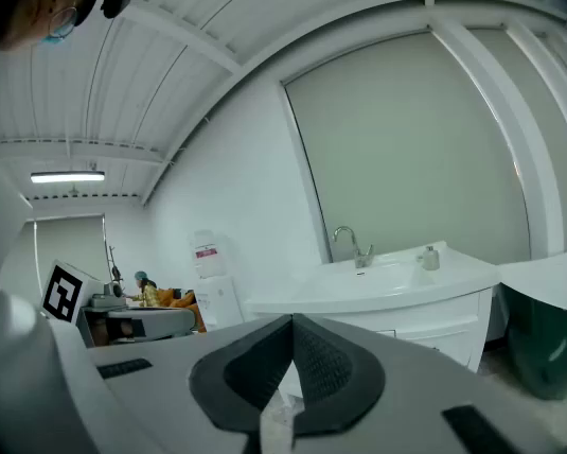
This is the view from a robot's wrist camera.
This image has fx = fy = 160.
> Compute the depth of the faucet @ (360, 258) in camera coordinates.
Estimated at 843 mm.
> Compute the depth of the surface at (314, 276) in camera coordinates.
Estimated at 976 mm.
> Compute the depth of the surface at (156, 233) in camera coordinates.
Estimated at 2833 mm.
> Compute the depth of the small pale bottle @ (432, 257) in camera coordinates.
Estimated at 508 mm.
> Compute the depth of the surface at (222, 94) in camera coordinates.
Estimated at 1438 mm.
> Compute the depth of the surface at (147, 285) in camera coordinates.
Estimated at 1776 mm.
